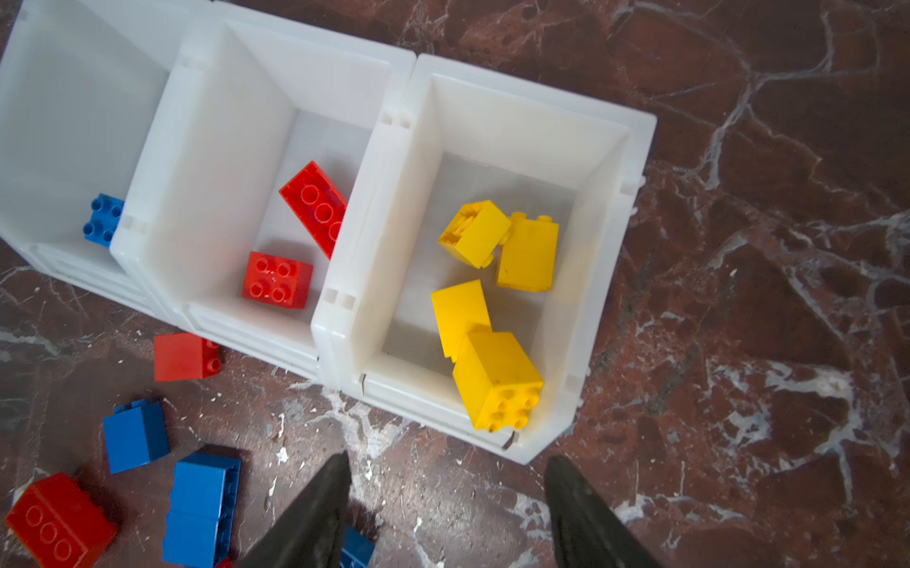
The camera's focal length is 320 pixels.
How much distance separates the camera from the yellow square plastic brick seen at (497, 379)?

The image puts the yellow square plastic brick seen at (497, 379) at a depth of 161 millimeters.

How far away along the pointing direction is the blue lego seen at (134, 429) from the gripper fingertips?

Along the tool axis, the blue lego seen at (134, 429) sits beyond the tool tip by 105 millimeters.

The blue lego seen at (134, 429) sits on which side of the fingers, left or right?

For alignment with the blue lego seen at (134, 429), the direction of travel is left.

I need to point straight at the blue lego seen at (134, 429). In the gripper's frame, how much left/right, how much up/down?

In the gripper's frame, pointing the fingers straight at the blue lego seen at (134, 429) calls for a shift of 223 millimeters left and 105 millimeters down.

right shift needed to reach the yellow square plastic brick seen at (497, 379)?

Yep.

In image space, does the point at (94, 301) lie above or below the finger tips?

The point at (94, 301) appears above the finger tips in the frame.

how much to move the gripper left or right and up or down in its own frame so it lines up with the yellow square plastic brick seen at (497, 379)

To center the yellow square plastic brick seen at (497, 379) on the tool axis, the gripper moves 29 millimeters right and 25 millimeters down.

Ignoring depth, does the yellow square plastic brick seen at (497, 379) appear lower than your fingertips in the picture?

Nope.

